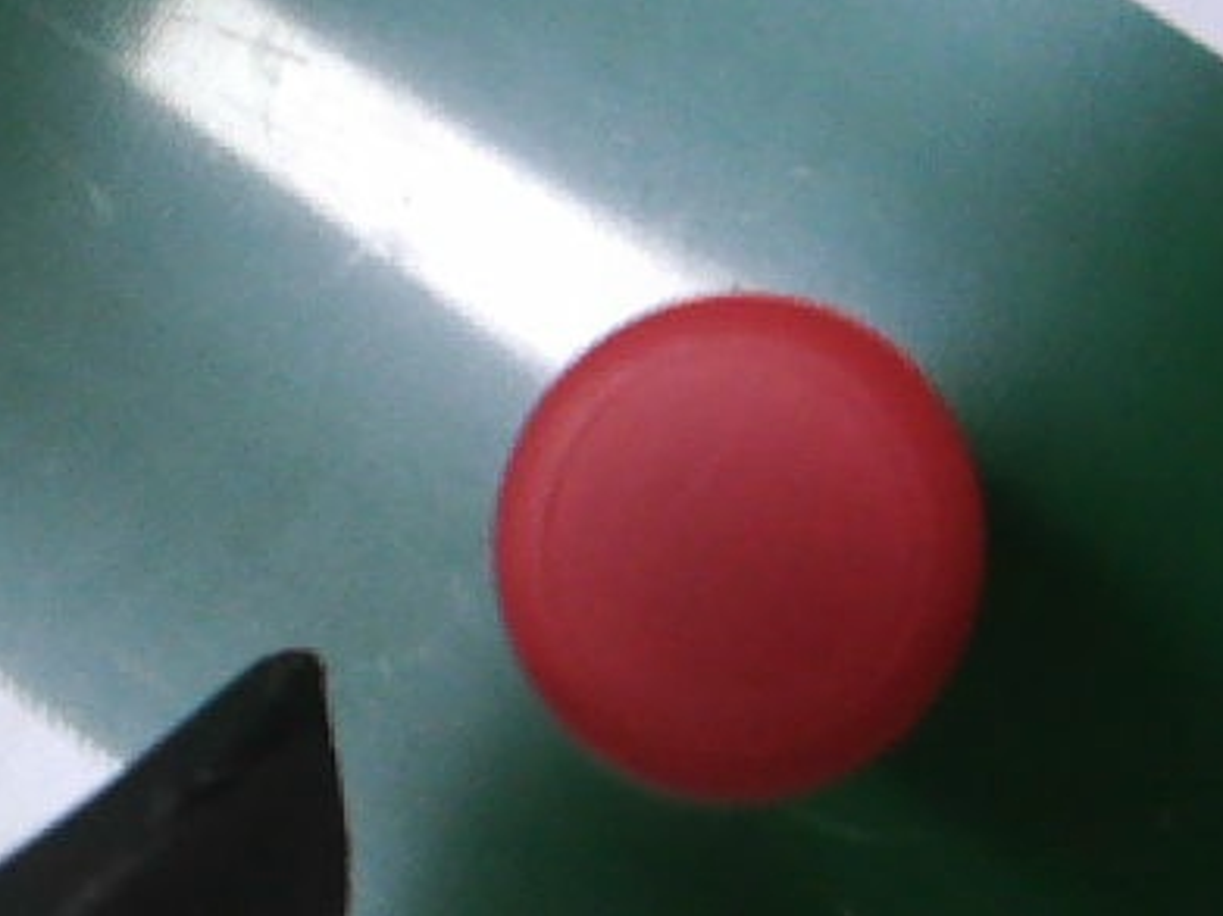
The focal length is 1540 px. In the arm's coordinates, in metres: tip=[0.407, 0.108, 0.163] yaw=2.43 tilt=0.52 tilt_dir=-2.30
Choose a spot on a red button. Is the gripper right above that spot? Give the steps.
Red button: at (742, 514)
Spot straight below the gripper: (824, 758)
Gap right in the picture ≈ -0.006 m
Gap up in the picture ≈ 0.018 m
Picture right, in the arm's axes = (cos(yaw), sin(yaw)) = (cos(2.43), sin(2.43)) = (-0.757, 0.653)
Picture up, in the arm's axes = (-sin(yaw), cos(yaw)) = (-0.653, -0.757)
Move = gap right * picture right + gap up * picture up = -0.006 * (-0.757, 0.653) + 0.018 * (-0.653, -0.757) = (-0.007, -0.018) m
New position = tip + move = (0.407, 0.108) + (-0.007, -0.018) = (0.400, 0.090) m
Distance to move = sqrt((-0.007)^2 + (-0.018)^2) = 0.019 m
Lined up (within 0.02 m)? 0.019 < 0.02, so yes
